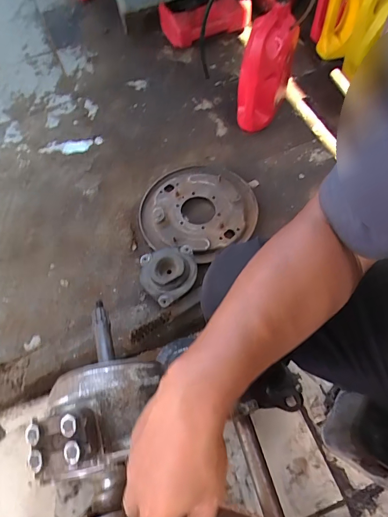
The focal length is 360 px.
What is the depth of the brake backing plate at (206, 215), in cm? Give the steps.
Edges: (138, 215), (258, 215)
True span: about 31.8 cm
Span in pixels = 258 - 138 = 120 px
Depth = focal length * true span / span in pixels = 360 * 31.8 / 120 = 95.4 cm
